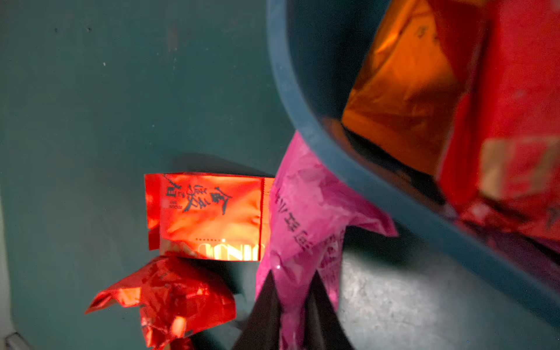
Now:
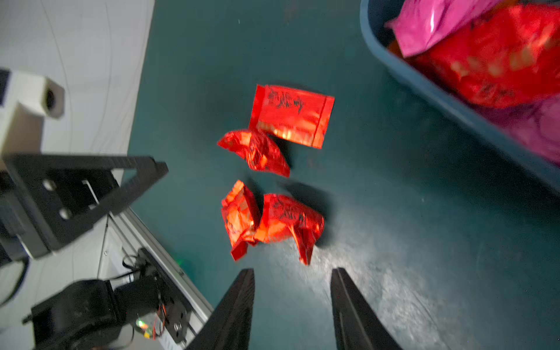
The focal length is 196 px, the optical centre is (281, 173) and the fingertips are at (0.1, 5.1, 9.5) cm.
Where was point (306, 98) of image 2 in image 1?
[231, 187]
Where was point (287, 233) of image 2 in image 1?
out of view
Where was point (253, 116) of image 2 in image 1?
[151, 225]
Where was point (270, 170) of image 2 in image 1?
[195, 330]
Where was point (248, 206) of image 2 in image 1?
out of view
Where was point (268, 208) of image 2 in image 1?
out of view
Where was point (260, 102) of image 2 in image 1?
[156, 202]
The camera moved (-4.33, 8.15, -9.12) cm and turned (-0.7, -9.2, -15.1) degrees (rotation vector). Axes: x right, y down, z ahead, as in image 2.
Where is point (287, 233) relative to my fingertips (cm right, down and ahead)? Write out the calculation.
Match in image 1: out of view, so can't triangulate
Depth by eye ≈ 19.7 cm
Right of the camera ≈ 0.7 cm
Down from the camera ≈ 5.7 cm
Offset = (right, down, depth) - fingertips = (0.7, 5.7, 19.7) - (0.1, 5.1, 9.5) = (0.6, 0.6, 10.2) cm
Is that point where the fingertips would close? no
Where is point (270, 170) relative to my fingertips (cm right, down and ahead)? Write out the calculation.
Match in image 1: (195, 330)
Lens distortion: small
With the camera's turn undone = (195, 330) rotated by (0.7, 9.2, 15.1) degrees = (197, 294)
Parallax in y = 294 - 170 = 124 px
Pixels from centre = 294 - 173 = 121 px
Depth = (focal length · move down - pixels from centre · move ahead) / parallax = (196 · 8.15 - 121 · (-9.12)) / 124 = (1597.4 - (-1103.52)) / 124 = 2700.92 / 124 = 21.8 cm
Right of the camera = (x - centre x) · depth / focal length = (270 - 281) · 21.8 / 196 = -1.2 cm
Down from the camera = (y - centre y) · depth / focal length = (170 - 173) · 21.8 / 196 = -0.3 cm
Offset = (right, down, depth) - fingertips = (-1.2, -0.3, 21.8) - (0.1, 5.1, 9.5) = (-1.3, -5.4, 12.3) cm
Is that point where the fingertips would close? no
